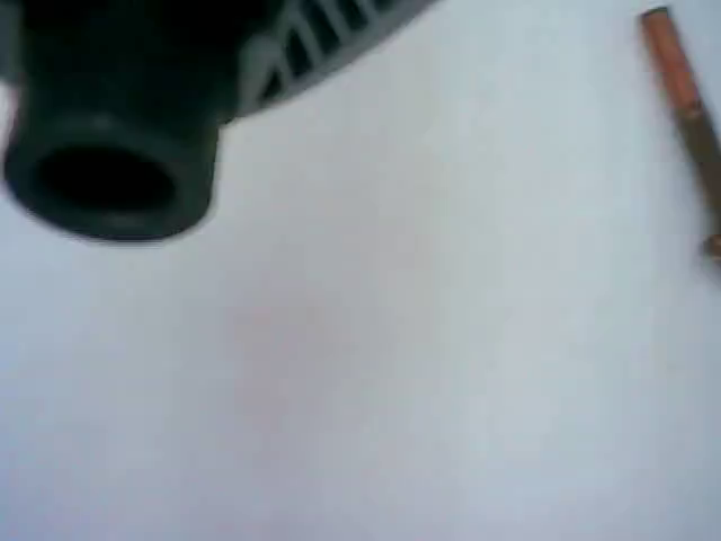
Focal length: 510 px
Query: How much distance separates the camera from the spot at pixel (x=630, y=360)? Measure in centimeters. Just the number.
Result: 24.2
